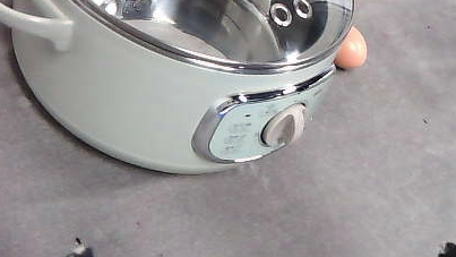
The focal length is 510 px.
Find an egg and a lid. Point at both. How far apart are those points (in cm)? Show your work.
Egg: pixel (352, 56), depth ≈ 56.7 cm
Lid: pixel (286, 10), depth ≈ 44.8 cm
Gap in the image plane ≈ 7.8 cm
Depth gap = 56.7 − 44.8 = 11.9 cm
Distance = √(gap in the image plane² + depth gap²) = √(7.8² + 11.9²) = 14.2 cm
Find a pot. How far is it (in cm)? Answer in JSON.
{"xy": [181, 27], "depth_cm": 49.6}
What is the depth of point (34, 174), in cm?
38.0
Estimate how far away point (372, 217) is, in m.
0.474
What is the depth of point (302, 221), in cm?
44.3
